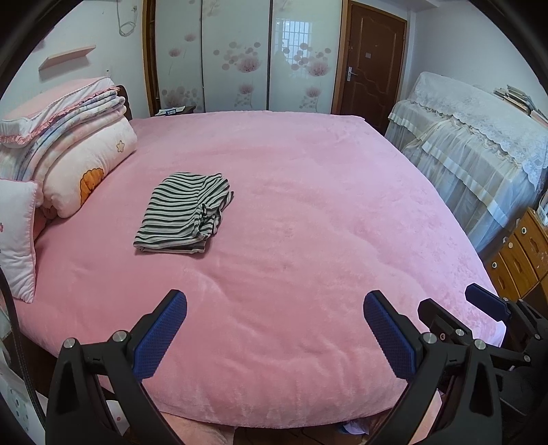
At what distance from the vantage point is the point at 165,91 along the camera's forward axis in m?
1.810

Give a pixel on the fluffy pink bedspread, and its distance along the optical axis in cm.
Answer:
(307, 212), 56.9 cm

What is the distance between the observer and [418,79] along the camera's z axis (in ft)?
4.293

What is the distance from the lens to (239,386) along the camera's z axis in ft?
0.859

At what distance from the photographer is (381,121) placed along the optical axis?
2.589 metres

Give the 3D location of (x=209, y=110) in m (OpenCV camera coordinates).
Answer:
(-0.712, -1.370, 2.022)

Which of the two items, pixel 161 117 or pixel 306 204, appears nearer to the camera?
pixel 306 204

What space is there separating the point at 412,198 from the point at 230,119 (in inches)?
47.38

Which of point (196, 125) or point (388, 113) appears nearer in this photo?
point (196, 125)

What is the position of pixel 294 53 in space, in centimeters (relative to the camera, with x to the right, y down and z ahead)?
(22.7, -179.6, 156.1)

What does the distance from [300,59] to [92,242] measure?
228.4cm

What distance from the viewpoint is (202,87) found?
182.4cm

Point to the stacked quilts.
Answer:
[79, 153]

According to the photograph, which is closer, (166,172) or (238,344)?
(238,344)

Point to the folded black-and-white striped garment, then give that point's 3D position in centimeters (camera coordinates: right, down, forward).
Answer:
(183,214), at (-20.4, -3.7, 45.4)

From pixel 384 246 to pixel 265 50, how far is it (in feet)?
7.100

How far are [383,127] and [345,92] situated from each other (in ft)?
2.712

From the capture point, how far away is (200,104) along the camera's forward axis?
6.448 ft

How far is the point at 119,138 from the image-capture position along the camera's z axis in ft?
2.441

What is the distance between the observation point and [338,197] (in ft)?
2.078
